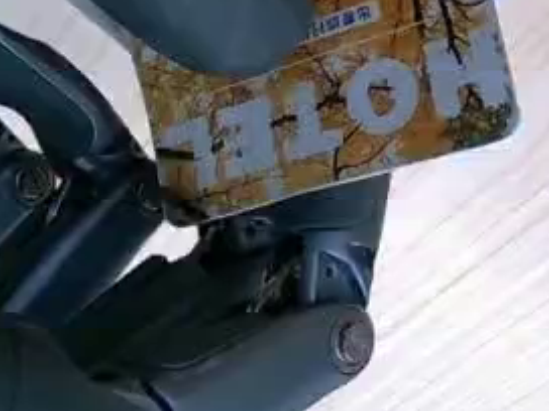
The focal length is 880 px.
What margin of depth does pixel (473, 244) have over pixel (99, 210)? Tell me briefly.
111mm farther.
Depth of pixel (229, 103) from the viewer? Tell me briefly.
Approximately 130mm.
At what distance from the camera does pixel (352, 3) appear? Tell me briefly.
It's about 119mm away.
Quick check: how far is pixel (352, 3) from pixel (473, 244)? Tell me briefly.
Roughly 151mm.
Any idea how far pixel (89, 168) is from pixel (519, 168)? Tell me briefly.
Around 128mm.
